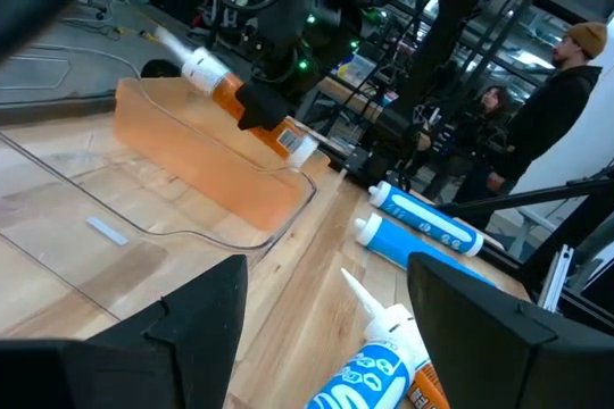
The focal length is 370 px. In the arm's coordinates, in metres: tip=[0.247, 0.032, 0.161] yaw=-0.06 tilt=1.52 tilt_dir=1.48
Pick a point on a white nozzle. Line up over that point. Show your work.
White nozzle: pixel (374, 307)
Spot straight below the gripper: below the picture
Offset right in the picture ≈ 0.136 m
Offset up in the picture ≈ 0.194 m
Picture right, in the arm's axes = (cos(yaw), sin(yaw)) = (cos(-0.06), sin(-0.06)) = (0.998, -0.060)
Picture up, in the arm's axes = (-sin(yaw), cos(yaw)) = (0.060, 0.998)
Move = offset right · picture right + offset up · picture up = 0.136 · (0.998, -0.060) + 0.194 · (0.060, 0.998) = (0.147, 0.185) m
Goal = tip + move = (0.247, 0.032) + (0.147, 0.185) = (0.394, 0.217) m
Length of the move = √(0.147² + 0.185²) = 0.236 m
Already lined up (within 0.02 m)? 0.236 ≥ 0.02, so no
